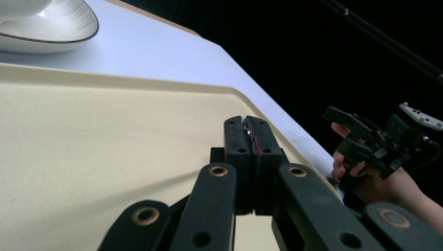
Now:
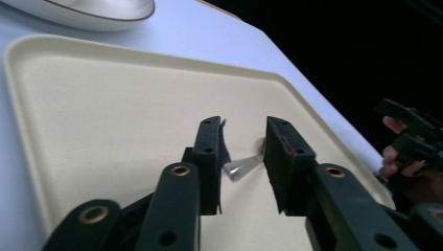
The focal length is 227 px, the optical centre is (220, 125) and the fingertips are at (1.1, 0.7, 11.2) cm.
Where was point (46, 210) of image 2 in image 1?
out of view
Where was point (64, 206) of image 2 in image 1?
out of view
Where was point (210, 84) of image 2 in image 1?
[161, 102]
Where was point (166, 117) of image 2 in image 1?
[111, 141]
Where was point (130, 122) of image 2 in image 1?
[67, 150]
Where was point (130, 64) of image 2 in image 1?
[69, 87]
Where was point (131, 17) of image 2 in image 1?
[72, 38]
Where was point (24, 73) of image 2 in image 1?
out of view
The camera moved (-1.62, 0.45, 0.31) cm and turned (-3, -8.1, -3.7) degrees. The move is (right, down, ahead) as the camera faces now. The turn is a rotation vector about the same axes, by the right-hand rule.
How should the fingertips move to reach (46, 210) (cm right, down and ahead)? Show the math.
In image 1: out of view, so can't triangulate
Depth by eye ≈ 9.5 cm
Right of the camera = (x − centre x) × depth / focal length = (46 − 220) × 9.5 / 227 = -7.3 cm
Down from the camera = (y − centre y) × depth / focal length = (210 − 125) × 9.5 / 227 = 3.6 cm
From the fingertips = (right, down, depth) − fingertips = (-7.3, 3.6, 9.5) − (1.1, 0.7, 11.2) = (-8.4, 2.9, -1.7) cm
Would closing now pinch that exact spot? no
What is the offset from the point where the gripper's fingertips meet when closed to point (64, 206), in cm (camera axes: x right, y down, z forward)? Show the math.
In image 1: out of view, so can't triangulate
Depth by eye ≈ 10.5 cm
Right of the camera = (x − centre x) × depth / focal length = (64 − 220) × 10.5 / 227 = -7.2 cm
Down from the camera = (y − centre y) × depth / focal length = (206 − 125) × 10.5 / 227 = 3.7 cm
From the fingertips = (right, down, depth) − fingertips = (-7.2, 3.7, 10.5) − (1.1, 0.7, 11.2) = (-8.3, 3.0, -0.7) cm
Would closing now pinch that exact spot? no
